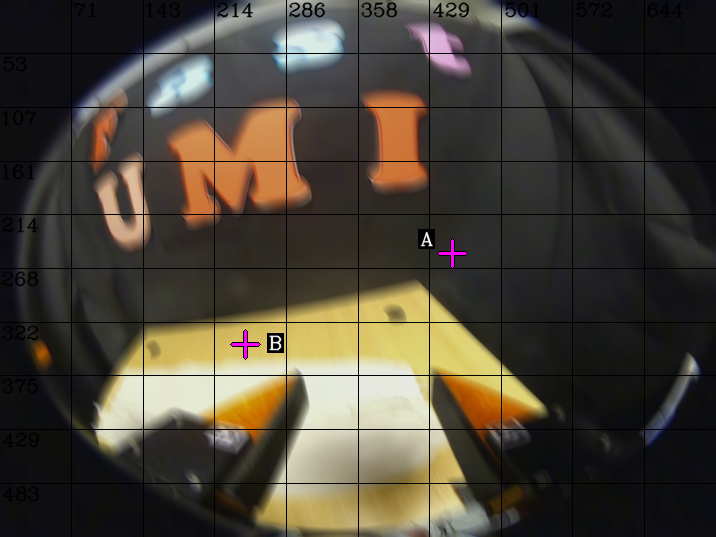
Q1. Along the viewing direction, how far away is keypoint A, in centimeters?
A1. 67.7cm

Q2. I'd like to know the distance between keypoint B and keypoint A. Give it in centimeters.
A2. 68.6cm

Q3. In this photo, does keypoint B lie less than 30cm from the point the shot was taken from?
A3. No

